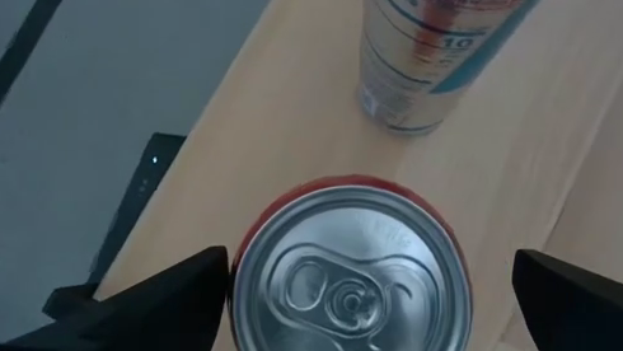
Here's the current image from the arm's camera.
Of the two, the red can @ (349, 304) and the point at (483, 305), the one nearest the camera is the red can @ (349, 304).
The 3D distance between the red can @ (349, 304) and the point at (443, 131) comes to 0.147 metres.
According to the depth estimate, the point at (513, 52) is 0.223 metres from the camera.
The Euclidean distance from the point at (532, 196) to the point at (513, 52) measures 0.080 metres.
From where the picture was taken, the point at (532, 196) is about 0.208 metres away.
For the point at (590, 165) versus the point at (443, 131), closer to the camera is the point at (443, 131).
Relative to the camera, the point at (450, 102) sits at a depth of 0.174 metres.
